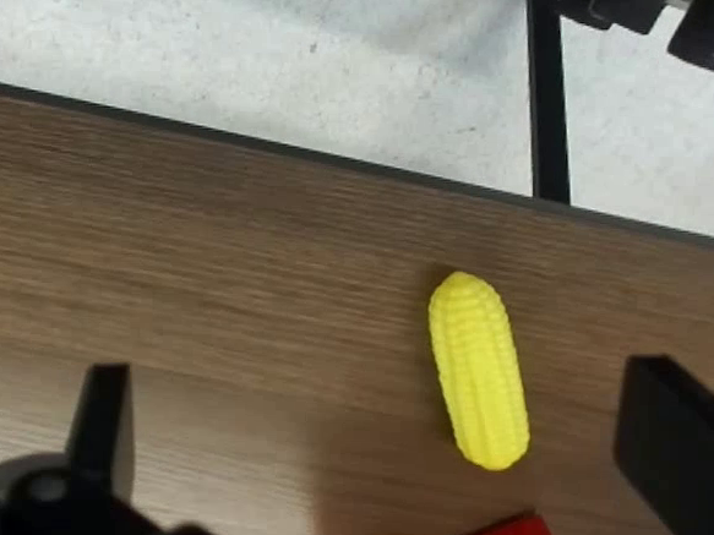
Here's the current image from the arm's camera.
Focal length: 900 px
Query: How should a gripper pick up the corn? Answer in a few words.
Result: Gently, across its narrow middle
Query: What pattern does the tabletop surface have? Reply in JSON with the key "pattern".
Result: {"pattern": "wood grain"}
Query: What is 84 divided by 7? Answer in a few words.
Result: It is 12
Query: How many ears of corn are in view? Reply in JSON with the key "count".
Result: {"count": 1}
Query: What's the depth to the table @ 130,209? Roughly is fine.
Result: 36 cm
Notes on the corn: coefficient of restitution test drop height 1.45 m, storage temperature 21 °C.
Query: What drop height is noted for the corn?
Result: The noted drop height for the corn is 1.45 m.
